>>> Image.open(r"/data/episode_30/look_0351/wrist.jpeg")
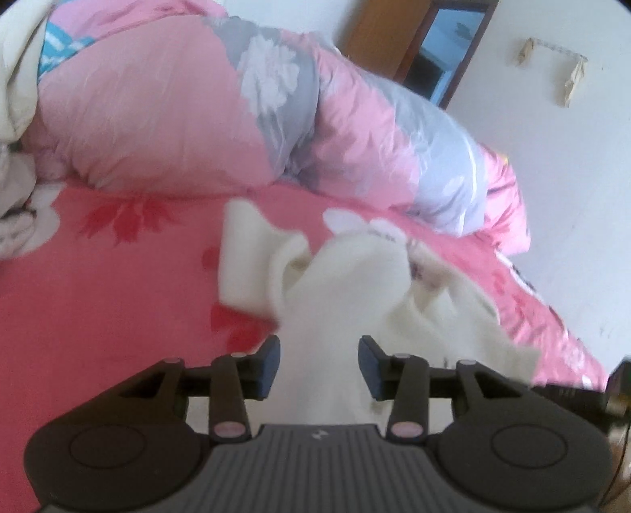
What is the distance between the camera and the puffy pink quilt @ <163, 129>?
The puffy pink quilt @ <163, 129> sits about 0.312 m away.
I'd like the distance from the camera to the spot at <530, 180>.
The spot at <530, 180> sits about 1.383 m away.
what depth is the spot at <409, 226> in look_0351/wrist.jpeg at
Approximately 0.647 m.
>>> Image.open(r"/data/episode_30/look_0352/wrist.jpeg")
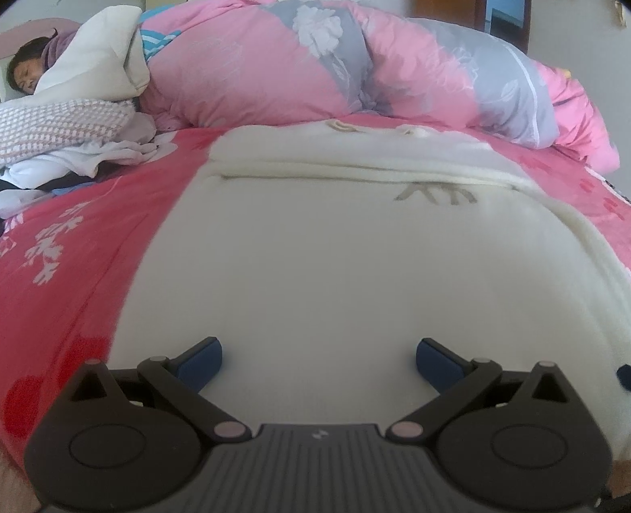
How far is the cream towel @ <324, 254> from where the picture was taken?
It's roughly 0.206 m from the lens.
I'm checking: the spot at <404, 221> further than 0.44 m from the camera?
No
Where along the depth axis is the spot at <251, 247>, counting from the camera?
Roughly 0.210 m from the viewpoint.
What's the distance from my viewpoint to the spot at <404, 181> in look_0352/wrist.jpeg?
It's 0.315 m away.
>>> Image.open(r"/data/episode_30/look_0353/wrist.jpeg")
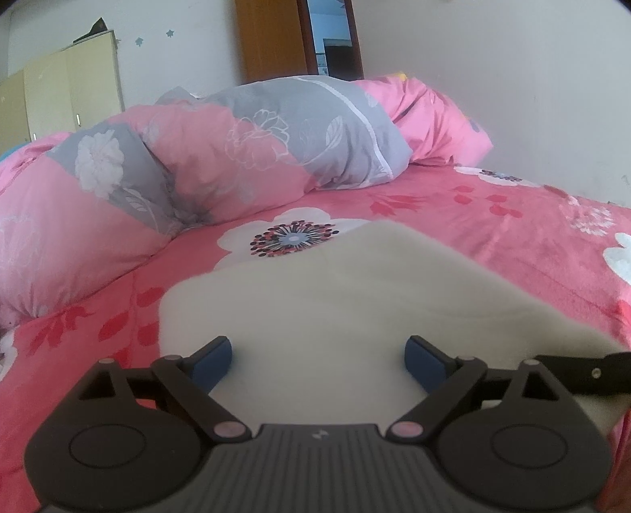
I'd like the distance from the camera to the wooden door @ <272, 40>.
Around 2.024 m.
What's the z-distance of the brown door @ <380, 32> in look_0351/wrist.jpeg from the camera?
Somewhere near 1.957 m.
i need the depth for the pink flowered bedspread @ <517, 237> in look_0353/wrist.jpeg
Roughly 0.355 m.
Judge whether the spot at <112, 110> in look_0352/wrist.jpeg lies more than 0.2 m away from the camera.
Yes
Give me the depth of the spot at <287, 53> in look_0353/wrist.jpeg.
About 2.178 m from the camera.
